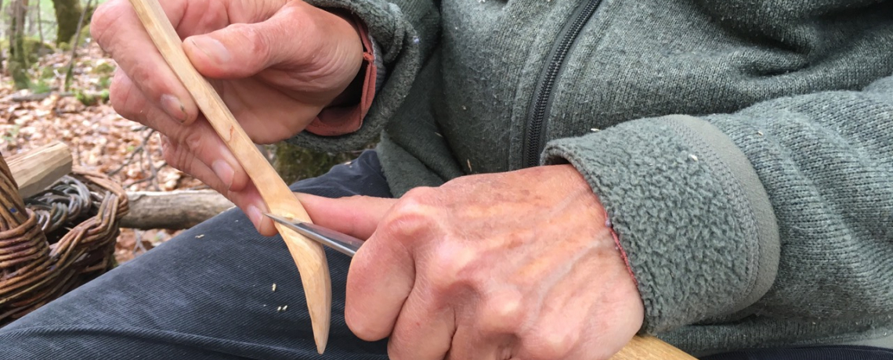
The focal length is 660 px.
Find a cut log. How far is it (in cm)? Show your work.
Location: (172, 209)
Opposite edges: (121, 219), (231, 203)
Span in the image = √((231 - 121)² + (219 - 203)²) = 111 px
Actual span ≈ 11.0 cm
Distance from the camera = focal length · actual span / span in the image = 660 · 11.0 / 111 = 65.4 cm
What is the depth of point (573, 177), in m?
0.230
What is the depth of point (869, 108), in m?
0.245
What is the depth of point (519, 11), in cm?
33.9
